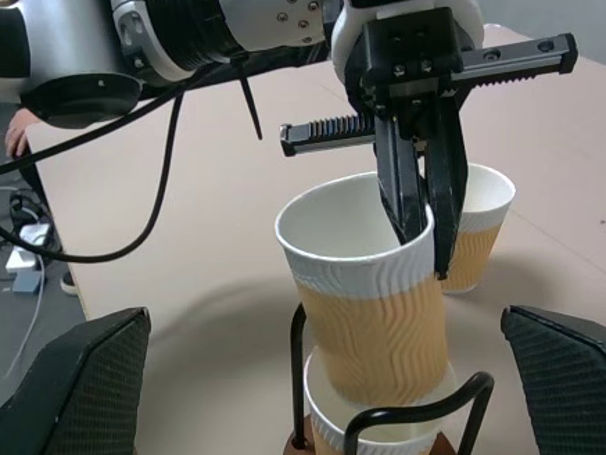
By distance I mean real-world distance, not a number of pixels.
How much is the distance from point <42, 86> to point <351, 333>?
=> The distance is about 22.7 cm.
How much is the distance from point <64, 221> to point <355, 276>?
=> The distance is about 41.4 cm.
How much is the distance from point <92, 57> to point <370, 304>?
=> The distance is about 22.0 cm.
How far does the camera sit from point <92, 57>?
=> 31.1 cm or so.
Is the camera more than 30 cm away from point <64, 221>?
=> Yes.
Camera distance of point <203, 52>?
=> Its depth is about 32.3 cm.
